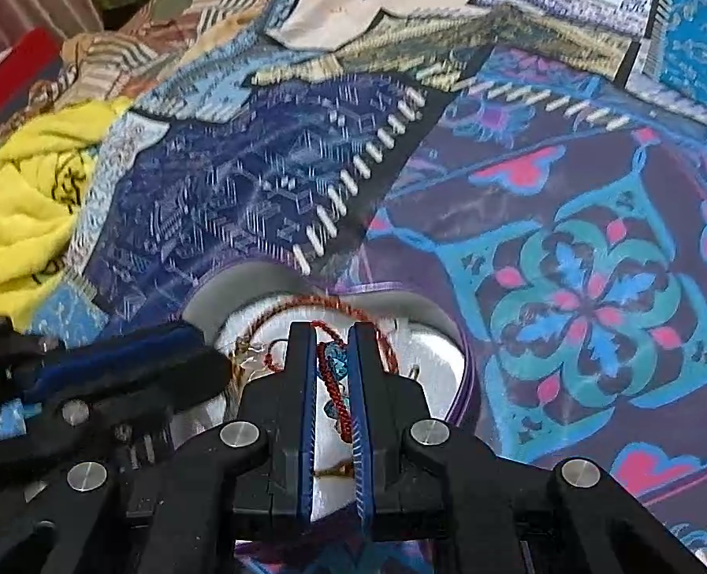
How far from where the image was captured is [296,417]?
87mm

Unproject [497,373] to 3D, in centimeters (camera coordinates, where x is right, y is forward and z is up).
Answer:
(4.9, 15.9, -3.0)

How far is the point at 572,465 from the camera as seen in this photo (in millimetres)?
71

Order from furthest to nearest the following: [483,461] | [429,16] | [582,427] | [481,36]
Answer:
[429,16] > [481,36] > [582,427] > [483,461]

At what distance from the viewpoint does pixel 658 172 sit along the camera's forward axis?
0.164m

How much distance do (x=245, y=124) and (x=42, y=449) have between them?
0.698 feet

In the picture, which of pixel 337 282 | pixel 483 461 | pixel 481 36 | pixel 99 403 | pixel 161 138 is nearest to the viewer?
pixel 483 461

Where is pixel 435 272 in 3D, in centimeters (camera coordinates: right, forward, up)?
(3.0, 17.9, 0.5)

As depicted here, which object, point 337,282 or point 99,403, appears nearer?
point 99,403

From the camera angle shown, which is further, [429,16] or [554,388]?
[429,16]

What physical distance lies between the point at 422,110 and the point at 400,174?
0.135ft

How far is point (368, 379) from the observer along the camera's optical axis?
0.321 ft

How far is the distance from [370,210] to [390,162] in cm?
2.5

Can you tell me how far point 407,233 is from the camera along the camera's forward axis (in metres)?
0.189

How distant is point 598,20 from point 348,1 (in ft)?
0.750

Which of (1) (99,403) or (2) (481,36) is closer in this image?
(1) (99,403)

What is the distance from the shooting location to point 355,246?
19.4cm

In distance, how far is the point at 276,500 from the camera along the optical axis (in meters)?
0.069

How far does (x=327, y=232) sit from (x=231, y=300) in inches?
2.11

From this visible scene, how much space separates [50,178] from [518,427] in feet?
1.442

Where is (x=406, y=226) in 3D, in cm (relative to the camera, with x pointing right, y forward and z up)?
(2.1, 19.0, 2.4)

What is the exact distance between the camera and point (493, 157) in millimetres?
189

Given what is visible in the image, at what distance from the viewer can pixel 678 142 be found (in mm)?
172
